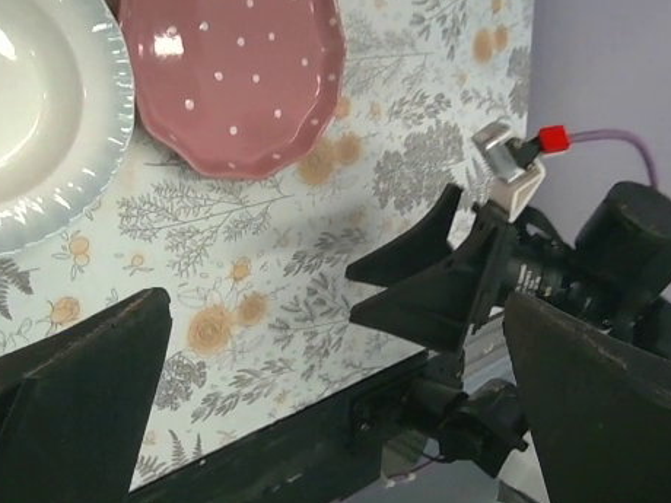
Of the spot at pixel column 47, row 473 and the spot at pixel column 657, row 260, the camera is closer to the spot at pixel column 47, row 473.
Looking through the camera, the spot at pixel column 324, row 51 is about 19 in away.
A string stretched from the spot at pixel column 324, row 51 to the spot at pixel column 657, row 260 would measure 12 in.
